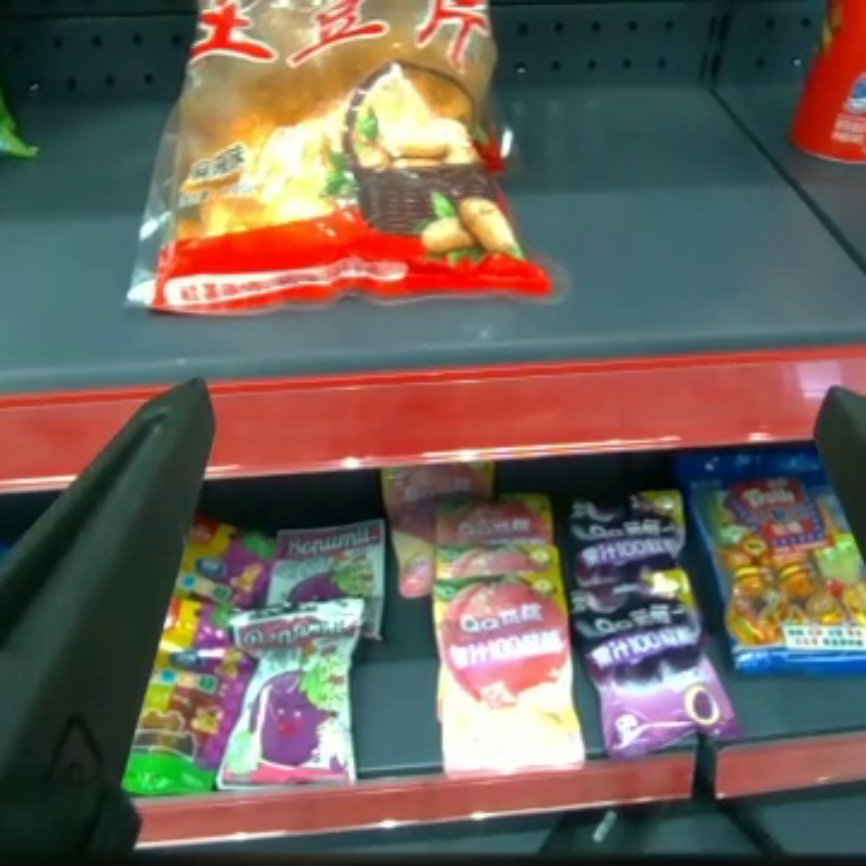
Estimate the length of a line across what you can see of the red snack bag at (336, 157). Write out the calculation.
Actual size ≈ 15.2 cm
Edge pixels: (162, 157), (496, 157)
Size in the image = 496 − 162 = 334 px
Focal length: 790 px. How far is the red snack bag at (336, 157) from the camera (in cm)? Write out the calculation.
Distance = focal length × actual size ÷ size in the image = 790 × 15.2 ÷ 334 = 36.0 cm
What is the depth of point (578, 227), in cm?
40.2
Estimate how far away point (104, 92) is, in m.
0.51
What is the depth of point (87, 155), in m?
0.46
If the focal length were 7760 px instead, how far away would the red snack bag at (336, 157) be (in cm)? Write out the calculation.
Distance = focal length × actual size ÷ size in the image = 7760 × 15.2 ÷ 334 = 353.1 cm
